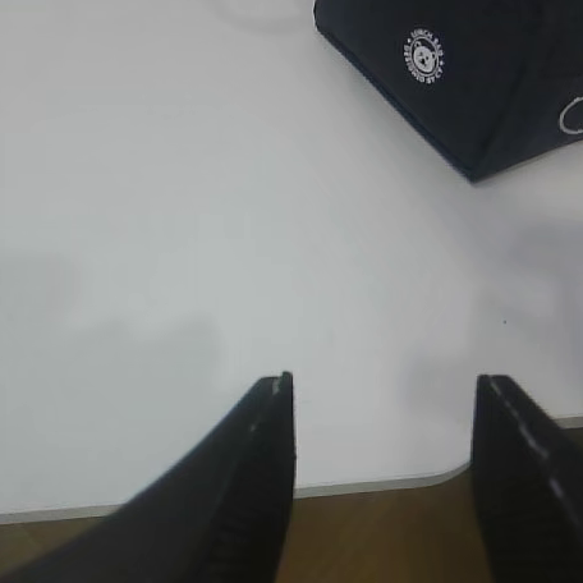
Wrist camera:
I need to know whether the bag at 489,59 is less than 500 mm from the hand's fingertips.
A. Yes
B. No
A.
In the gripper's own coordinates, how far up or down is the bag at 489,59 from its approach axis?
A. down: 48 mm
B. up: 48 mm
B.
